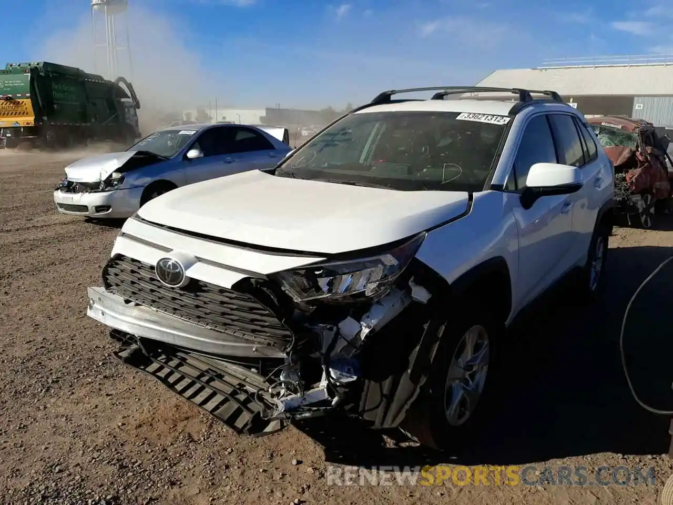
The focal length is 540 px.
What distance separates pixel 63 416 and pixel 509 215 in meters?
2.84

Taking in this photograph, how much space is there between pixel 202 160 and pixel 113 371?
5.56 metres

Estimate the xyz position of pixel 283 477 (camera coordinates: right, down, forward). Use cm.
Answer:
(-27, 113, 272)

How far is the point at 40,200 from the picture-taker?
10734 mm

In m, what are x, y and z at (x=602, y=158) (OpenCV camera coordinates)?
(2.54, -0.90, 5.19)

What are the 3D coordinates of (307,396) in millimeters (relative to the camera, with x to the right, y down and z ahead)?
(-124, 611, 2307)

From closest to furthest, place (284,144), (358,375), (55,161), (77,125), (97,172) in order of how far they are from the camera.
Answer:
(358,375) < (97,172) < (284,144) < (55,161) < (77,125)

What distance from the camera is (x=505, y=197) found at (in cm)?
311

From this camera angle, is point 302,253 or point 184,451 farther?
point 184,451

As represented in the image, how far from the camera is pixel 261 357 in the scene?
2344 mm

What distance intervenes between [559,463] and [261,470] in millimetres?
1563

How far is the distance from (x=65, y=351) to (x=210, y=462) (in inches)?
71.5

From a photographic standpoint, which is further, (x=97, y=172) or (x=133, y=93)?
(x=133, y=93)

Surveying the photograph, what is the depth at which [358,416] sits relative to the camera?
2.40 metres

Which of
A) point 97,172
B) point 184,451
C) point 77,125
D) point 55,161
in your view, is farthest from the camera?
point 77,125

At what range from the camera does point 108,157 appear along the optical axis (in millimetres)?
8391

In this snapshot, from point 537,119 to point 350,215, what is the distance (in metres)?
1.98

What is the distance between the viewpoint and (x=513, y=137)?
3424 mm

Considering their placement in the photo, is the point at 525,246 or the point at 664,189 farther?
the point at 664,189

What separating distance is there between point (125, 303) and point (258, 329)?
920 millimetres

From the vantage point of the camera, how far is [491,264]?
9.27 ft

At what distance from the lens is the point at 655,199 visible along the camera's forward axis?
30.0 ft

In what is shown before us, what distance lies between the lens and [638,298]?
5.43 m
